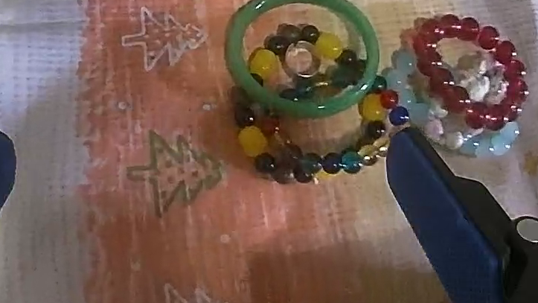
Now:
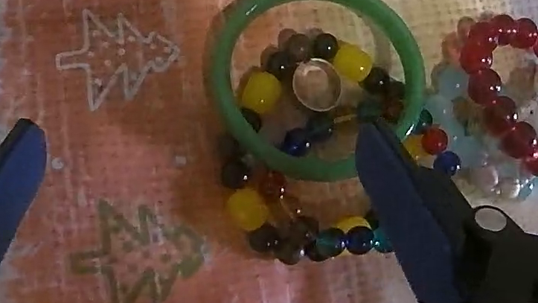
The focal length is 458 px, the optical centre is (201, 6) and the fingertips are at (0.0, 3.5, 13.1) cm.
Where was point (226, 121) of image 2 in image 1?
[240, 82]
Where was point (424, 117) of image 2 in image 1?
[379, 81]
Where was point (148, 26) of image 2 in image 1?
[185, 19]
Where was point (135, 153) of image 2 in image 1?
[175, 100]
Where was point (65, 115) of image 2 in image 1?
[128, 74]
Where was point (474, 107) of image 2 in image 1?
[422, 78]
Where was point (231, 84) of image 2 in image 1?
[243, 58]
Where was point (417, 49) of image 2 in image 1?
[376, 38]
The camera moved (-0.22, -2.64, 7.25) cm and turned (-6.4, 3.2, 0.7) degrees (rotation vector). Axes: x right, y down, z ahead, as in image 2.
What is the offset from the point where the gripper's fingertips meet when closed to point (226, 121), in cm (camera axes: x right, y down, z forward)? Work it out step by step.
Match in image 1: (240, 82)
Lens distortion: small
With the camera's turn undone = (240, 82) rotated by (6.4, -3.2, -0.7) degrees = (215, 30)
Parallax in y = 30 − 121 = -91 px
Pixels from centre = 30 − 6 = 24 px
Depth = (focal length × move down − pixels from centre × move ahead) ÷ parallax = (458 × (-2.64) − 24 × 7.25) ÷ (-91) = (-1209.12 − 174) ÷ (-91) = -1383.12 ÷ (-91) = 15.2 cm
Right of the camera = (x − centre x) × depth ÷ focal length = (226 − 201) × 15.2 ÷ 458 = 0.8 cm
Down from the camera = (y − centre y) × depth ÷ focal length = (121 − 6) × 15.2 ÷ 458 = 3.8 cm
Offset = (right, down, depth) − fingertips = (0.8, 3.8, 15.2) − (0.0, 3.5, 13.1) = (0.8, 0.3, 2.1) cm
Would the fingertips close on that exact spot? no
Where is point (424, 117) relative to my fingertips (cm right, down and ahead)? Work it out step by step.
Match in image 1: (379, 81)
Lens distortion: significant, but it mostly cancels in the depth
With the camera's turn undone = (379, 81) rotated by (6.4, -3.2, -0.7) degrees = (349, 26)
Parallax in y = 26 − 117 = -91 px
Pixels from centre = 26 − 6 = 20 px
Depth = (focal length × move down − pixels from centre × move ahead) ÷ parallax = (458 × (-2.64) − 20 × 7.25) ÷ (-91) = (-1209.12 − 145) ÷ (-91) = -1354.12 ÷ (-91) = 14.9 cm
Right of the camera ≈ 8.1 cm
Down from the camera ≈ 4.0 cm
Offset = (right, down, depth) − fingertips = (8.1, 4.0, 14.9) − (0.0, 3.5, 13.1) = (8.1, 0.5, 1.8) cm
Would the fingertips close on that exact spot? no
